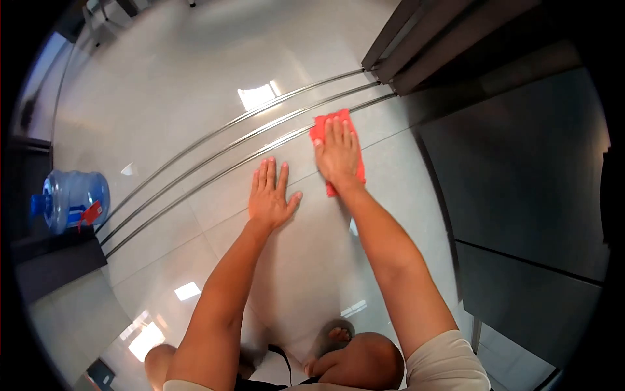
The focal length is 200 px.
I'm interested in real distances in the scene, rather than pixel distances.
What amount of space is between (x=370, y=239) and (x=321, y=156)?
24.4 cm

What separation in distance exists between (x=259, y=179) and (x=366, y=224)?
0.919 ft

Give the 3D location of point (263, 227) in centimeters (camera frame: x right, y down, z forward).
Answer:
(-10.7, 6.8, 43.8)

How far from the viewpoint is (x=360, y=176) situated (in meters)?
0.51

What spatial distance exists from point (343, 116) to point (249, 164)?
11.09 inches

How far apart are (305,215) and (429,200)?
385 mm

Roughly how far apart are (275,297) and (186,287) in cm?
30.1

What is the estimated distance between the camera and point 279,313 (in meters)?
0.51

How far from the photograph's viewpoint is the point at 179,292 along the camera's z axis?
0.49m

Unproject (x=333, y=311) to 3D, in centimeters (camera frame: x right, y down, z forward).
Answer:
(6.7, 34.1, 52.5)

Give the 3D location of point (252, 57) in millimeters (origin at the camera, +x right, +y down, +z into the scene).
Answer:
(-427, -1017, 1145)

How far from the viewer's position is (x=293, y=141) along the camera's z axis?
1.664ft

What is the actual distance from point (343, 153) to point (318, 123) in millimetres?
108

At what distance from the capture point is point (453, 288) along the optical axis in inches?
22.36

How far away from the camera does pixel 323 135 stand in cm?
50.3

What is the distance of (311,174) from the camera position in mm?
520

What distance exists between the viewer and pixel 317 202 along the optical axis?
20.61 inches

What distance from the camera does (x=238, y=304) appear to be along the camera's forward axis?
0.961ft
